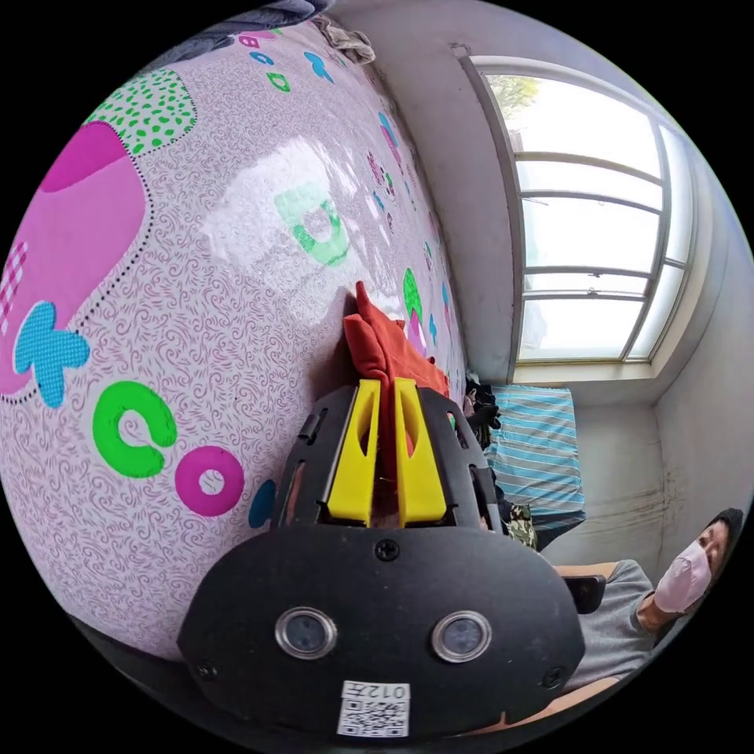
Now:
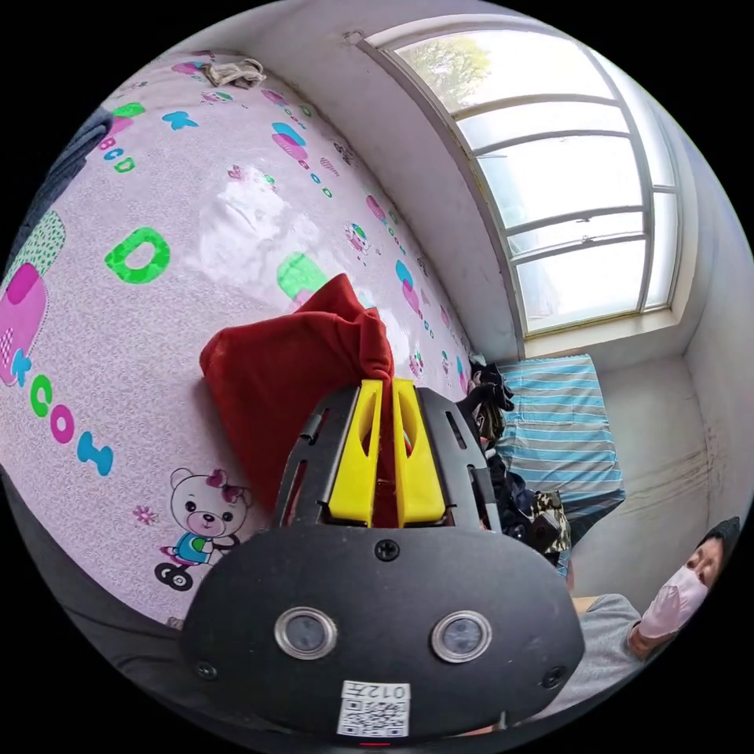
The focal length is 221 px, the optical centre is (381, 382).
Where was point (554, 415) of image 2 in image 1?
[531, 437]
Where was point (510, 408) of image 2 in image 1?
[497, 426]
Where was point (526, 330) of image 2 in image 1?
[518, 357]
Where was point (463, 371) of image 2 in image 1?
[460, 387]
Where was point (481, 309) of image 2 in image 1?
[486, 333]
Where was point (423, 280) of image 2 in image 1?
[451, 301]
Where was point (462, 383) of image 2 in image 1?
[458, 397]
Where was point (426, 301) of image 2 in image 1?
[452, 321]
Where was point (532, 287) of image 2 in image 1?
[530, 320]
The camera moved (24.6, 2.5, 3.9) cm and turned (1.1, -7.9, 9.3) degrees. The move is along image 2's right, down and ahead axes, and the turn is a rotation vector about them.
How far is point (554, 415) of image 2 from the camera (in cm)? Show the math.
In image 1: (531, 437)
Lens distortion: too large to triangulate
Depth ≈ 130.1 cm
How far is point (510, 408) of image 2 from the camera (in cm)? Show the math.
In image 1: (497, 426)
Lens distortion: too large to triangulate
Depth ≈ 127.6 cm
